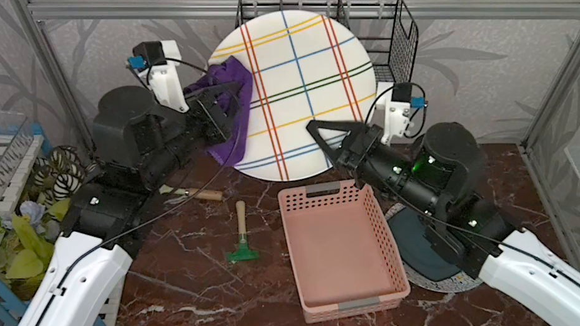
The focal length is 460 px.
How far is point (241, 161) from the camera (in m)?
0.633
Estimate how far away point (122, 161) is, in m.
0.473
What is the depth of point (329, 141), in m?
0.630
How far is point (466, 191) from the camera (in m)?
0.507
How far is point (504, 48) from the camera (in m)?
1.068
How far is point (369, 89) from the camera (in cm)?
63.7
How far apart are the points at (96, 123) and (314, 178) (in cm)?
28.1
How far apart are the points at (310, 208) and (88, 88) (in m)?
0.618
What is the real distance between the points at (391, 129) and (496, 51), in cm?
62.0
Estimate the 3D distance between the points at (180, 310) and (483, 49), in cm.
88.7
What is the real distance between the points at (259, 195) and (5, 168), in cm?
54.9
